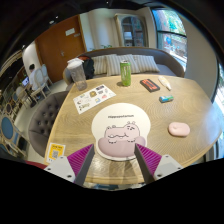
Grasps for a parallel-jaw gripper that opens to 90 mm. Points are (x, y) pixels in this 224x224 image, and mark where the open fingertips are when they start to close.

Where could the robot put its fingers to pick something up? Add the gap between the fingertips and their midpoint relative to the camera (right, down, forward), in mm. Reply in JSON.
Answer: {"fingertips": [[164, 95], [168, 104]], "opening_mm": 73, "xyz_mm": [279, -61, 381]}

